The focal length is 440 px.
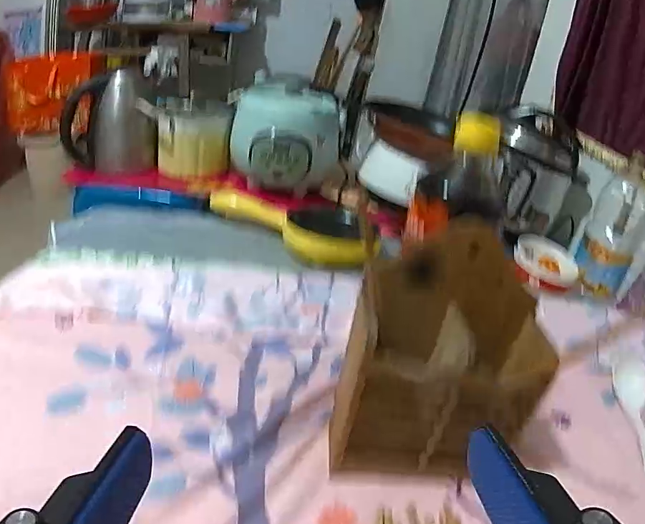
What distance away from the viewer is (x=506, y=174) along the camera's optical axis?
2.721ft

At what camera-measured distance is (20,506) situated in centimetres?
22.1

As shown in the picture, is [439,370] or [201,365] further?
[201,365]

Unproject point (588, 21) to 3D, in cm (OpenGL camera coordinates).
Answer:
(63.4, 60.1, -80.5)

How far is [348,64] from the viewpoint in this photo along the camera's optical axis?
2115 millimetres

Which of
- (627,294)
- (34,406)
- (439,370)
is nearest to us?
(439,370)

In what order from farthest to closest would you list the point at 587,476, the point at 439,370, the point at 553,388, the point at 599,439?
the point at 553,388 > the point at 599,439 > the point at 587,476 > the point at 439,370

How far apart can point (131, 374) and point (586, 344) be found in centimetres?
59.2

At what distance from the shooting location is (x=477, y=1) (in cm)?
184.2

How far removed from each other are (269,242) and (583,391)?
0.510 m

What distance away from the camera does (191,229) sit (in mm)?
704

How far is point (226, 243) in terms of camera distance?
0.678 m

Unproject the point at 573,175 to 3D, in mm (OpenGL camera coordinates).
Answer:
(546, 201, -841)

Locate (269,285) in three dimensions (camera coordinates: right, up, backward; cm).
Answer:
(-6.5, -2.8, -54.3)

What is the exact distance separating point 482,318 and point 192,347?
0.274 meters

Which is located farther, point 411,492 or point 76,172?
point 76,172

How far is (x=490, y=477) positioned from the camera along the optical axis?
9.6 cm

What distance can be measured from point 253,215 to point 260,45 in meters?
1.763

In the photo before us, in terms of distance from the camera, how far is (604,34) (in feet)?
2.599

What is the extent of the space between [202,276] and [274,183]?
0.353 metres

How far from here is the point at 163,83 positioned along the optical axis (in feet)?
5.703

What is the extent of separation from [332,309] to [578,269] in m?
0.496

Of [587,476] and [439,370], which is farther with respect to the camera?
[587,476]
